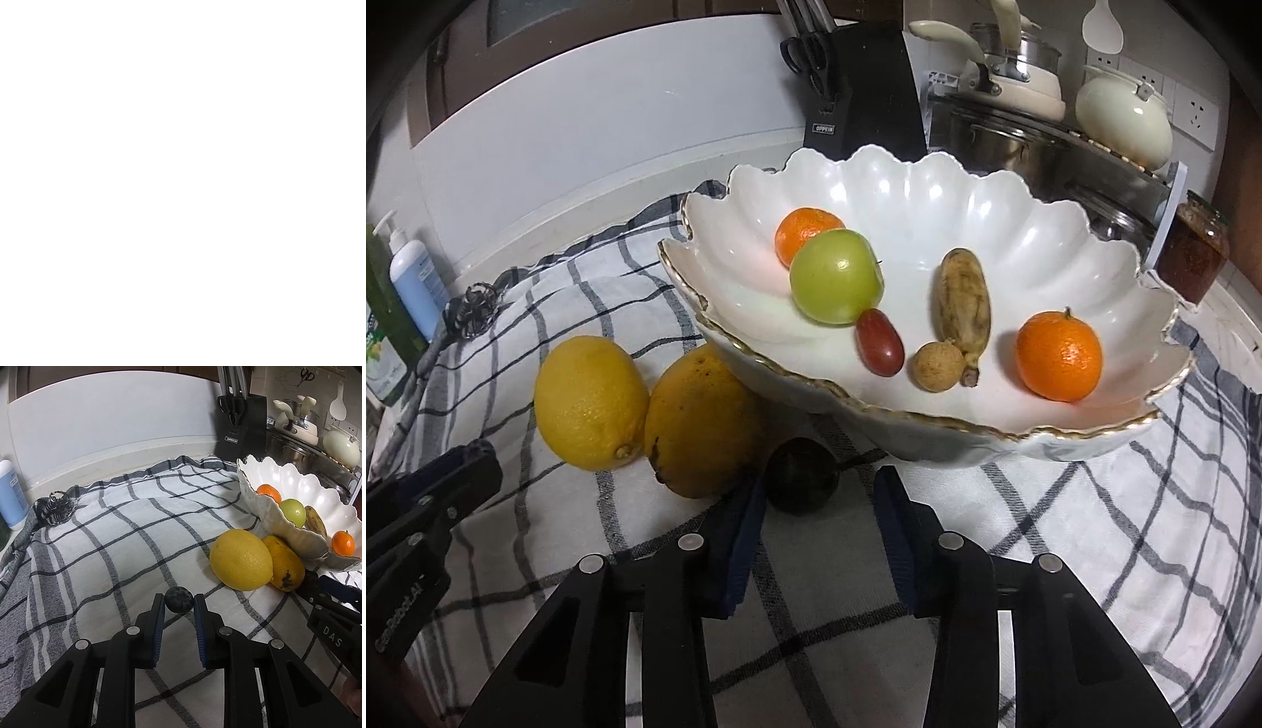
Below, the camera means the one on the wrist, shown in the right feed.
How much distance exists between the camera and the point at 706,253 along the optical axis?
0.519 feet

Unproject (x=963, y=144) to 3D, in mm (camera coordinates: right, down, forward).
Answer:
(214, -356, 388)

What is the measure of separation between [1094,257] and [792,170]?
0.233 m

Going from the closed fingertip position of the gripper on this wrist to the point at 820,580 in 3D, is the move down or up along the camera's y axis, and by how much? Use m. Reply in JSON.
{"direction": "down", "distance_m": 0.033}

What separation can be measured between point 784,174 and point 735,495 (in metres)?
0.229

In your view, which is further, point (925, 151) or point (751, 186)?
point (925, 151)

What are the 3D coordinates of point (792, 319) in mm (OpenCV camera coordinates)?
(-15, -35, 182)

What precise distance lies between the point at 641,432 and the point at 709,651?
3.36 inches

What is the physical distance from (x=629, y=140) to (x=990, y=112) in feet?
1.565

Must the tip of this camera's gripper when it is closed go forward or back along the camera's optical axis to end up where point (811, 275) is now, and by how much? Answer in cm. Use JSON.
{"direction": "forward", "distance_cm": 2.7}

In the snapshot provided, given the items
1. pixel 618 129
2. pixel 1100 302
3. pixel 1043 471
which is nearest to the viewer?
pixel 1043 471

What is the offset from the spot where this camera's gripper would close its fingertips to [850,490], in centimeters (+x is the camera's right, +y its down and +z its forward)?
(1.1, 0.5, 0.2)

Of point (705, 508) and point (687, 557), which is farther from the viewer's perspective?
point (705, 508)

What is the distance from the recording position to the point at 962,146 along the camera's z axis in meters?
0.392

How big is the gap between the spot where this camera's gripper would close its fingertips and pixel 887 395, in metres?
0.048

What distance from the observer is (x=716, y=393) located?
118 mm

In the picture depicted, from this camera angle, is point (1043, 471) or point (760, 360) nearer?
point (760, 360)

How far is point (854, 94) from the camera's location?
283 millimetres

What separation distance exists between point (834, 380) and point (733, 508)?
82 millimetres

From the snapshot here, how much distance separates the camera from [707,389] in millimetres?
118

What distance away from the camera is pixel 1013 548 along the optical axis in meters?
0.110

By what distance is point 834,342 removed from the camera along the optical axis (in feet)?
0.565

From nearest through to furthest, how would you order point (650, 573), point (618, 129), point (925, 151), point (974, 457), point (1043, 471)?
point (650, 573)
point (974, 457)
point (1043, 471)
point (618, 129)
point (925, 151)

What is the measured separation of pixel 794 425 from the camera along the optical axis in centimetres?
15.1

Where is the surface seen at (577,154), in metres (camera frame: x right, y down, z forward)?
(-0.283, -0.270, 0.260)

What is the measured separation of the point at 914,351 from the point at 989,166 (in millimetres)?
413

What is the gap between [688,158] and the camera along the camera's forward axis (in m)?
0.343
